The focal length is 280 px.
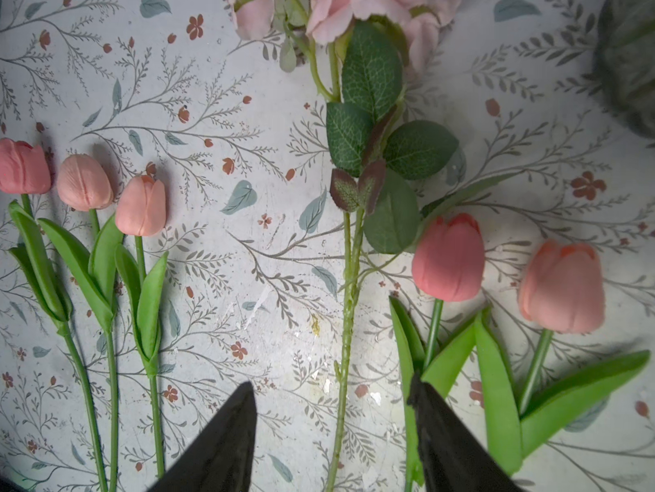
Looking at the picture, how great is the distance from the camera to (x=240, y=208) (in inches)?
8.45

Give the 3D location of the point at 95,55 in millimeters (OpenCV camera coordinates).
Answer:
(-203, -156, 247)

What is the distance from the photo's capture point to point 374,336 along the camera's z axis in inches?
7.50

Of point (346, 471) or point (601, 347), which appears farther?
point (346, 471)

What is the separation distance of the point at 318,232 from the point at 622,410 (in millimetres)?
202

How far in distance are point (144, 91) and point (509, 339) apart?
1.056ft

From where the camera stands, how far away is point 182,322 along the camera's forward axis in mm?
246

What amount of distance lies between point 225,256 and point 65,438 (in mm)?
294

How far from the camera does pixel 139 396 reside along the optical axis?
0.27 metres

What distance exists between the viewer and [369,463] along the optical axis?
0.20 metres

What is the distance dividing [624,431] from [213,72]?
1.114 feet

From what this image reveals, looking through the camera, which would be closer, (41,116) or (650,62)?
(650,62)

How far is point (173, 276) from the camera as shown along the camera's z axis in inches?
9.61

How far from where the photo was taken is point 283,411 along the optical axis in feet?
0.73

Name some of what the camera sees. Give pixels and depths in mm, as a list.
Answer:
- tabletop (220, 107): 211 mm
- pink rose stem (349, 272): 172 mm

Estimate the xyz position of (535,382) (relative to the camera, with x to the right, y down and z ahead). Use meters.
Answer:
(0.117, 0.071, 0.151)

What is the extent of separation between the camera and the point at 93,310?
0.26 meters

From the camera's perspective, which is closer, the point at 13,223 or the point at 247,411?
the point at 247,411
